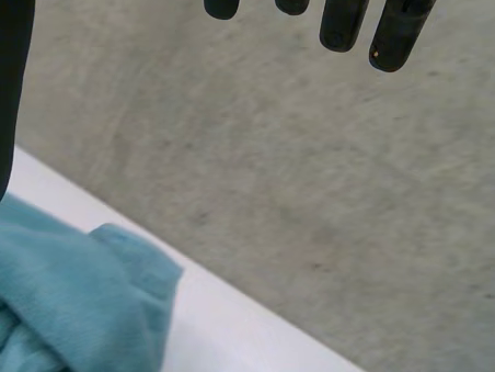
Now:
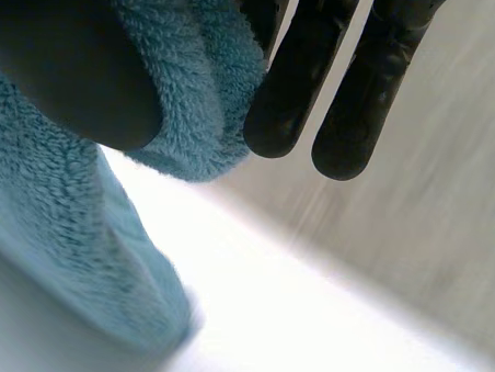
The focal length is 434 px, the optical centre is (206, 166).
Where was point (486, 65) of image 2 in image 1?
[242, 41]
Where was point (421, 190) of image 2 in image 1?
[190, 141]
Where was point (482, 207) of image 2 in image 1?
[232, 156]
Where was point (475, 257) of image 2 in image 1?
[226, 194]
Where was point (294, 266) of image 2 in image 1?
[85, 205]
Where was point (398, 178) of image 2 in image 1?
[173, 130]
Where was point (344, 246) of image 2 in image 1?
[130, 186]
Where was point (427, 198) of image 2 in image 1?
[194, 147]
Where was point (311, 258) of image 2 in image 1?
[104, 197]
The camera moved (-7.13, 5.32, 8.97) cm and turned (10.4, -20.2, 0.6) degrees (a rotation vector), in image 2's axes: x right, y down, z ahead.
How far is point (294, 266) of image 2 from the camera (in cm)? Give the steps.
Same point in image 1: (85, 205)
Lens distortion: small
Without the rotation = (85, 205) rotated by (-10.4, 20.2, -0.6) degrees = (241, 285)
Shift in x = 241 - 294 = -53 px
Pixels from centre = 241 - 206 = 35 px
Depth = (focal length * move right - pixels from centre * move ahead) / shift = (434 * (-7.13) - 35 * 8.97) / (-53) = (-3094.42 - 313.95) / (-53) = -3408.37 / (-53) = 64.3 cm
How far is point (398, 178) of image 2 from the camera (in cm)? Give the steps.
Same point in image 1: (173, 130)
Lens distortion: small
Without the rotation = (173, 130) rotated by (-10.4, 20.2, -0.6) degrees = (330, 210)
Shift in x = 330 - 398 = -68 px
Pixels from centre = 330 - 206 = 124 px
Depth = (focal length * move right - pixels from centre * move ahead) / shift = (434 * (-7.13) - 124 * 8.97) / (-68) = (-3094.42 - 1112.28) / (-68) = -4206.7 / (-68) = 61.9 cm
